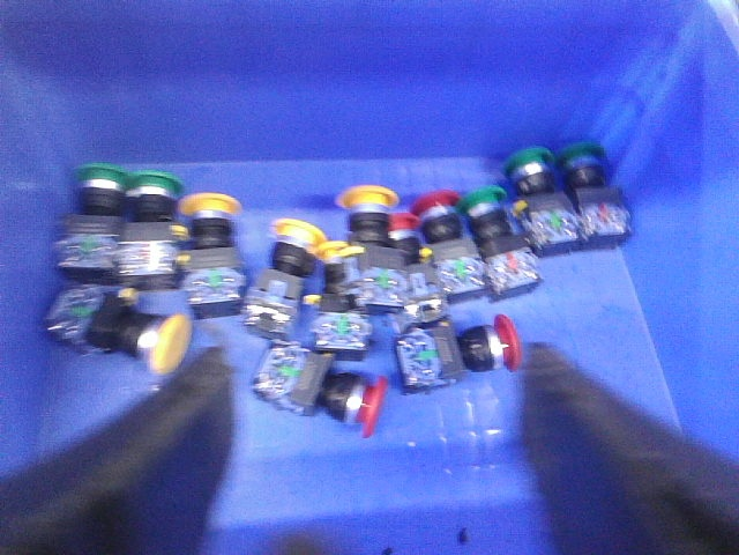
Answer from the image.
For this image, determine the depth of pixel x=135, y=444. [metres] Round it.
approx. 0.07 metres

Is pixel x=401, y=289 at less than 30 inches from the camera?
yes

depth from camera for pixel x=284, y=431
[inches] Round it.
approx. 14 inches

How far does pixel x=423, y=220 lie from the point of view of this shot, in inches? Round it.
approx. 16 inches

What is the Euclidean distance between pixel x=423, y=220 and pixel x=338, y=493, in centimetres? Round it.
approx. 19 centimetres

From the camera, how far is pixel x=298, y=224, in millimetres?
approx. 374 millimetres

